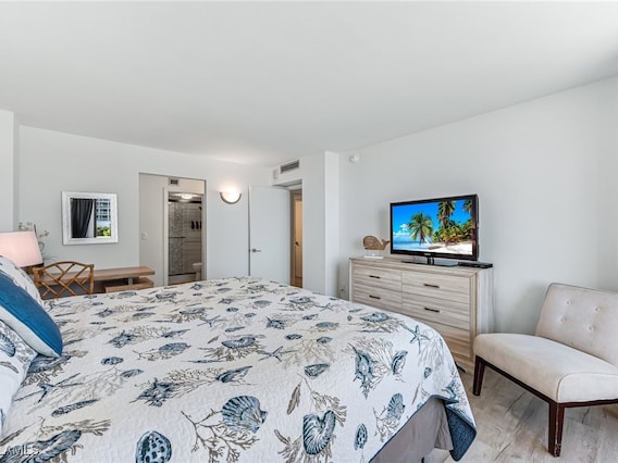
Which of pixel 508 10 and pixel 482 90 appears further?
pixel 482 90

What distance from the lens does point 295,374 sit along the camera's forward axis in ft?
3.34

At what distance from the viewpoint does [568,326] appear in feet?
6.73

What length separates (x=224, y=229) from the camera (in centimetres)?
479

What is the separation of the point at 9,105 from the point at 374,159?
149 inches

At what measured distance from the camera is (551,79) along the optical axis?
7.30 feet

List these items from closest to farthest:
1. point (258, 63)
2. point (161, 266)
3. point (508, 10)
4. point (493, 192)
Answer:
point (508, 10)
point (258, 63)
point (493, 192)
point (161, 266)

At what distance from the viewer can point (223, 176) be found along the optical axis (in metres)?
4.79

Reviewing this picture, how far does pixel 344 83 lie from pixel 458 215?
1.62 m

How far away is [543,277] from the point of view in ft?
8.29

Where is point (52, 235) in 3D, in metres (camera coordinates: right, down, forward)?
(-2.95, 0.04, 3.45)

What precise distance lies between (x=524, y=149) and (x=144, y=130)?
153 inches

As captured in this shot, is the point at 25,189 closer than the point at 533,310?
No

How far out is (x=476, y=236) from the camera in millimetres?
2681

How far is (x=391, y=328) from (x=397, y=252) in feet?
6.72

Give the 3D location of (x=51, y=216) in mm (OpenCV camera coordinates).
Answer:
(-2965, -170, 3445)

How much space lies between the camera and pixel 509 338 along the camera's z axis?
6.94 ft

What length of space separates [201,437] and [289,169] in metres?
4.40

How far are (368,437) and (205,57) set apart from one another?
2.26 meters

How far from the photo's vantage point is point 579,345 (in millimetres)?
1965

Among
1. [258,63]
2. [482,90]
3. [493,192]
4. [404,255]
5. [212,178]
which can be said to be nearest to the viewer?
[258,63]

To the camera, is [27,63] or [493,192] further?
[493,192]

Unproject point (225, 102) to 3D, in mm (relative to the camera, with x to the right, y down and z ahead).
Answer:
(-730, -1134, 2610)
